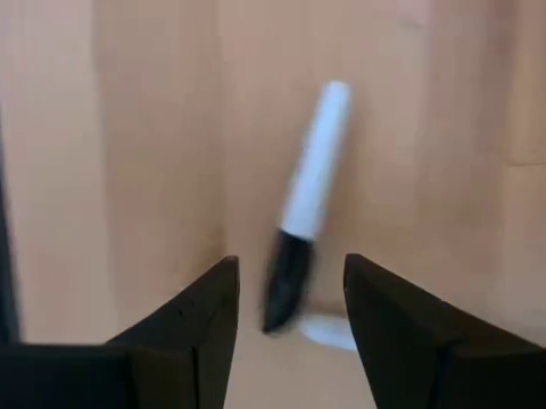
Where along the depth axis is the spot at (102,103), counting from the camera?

134 millimeters

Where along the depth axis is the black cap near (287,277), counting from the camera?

128 millimeters

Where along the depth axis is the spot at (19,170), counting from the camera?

141 millimeters

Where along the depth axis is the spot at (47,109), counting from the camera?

136 millimeters

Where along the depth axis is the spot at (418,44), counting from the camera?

120 millimeters

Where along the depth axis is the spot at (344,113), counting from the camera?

122 millimeters

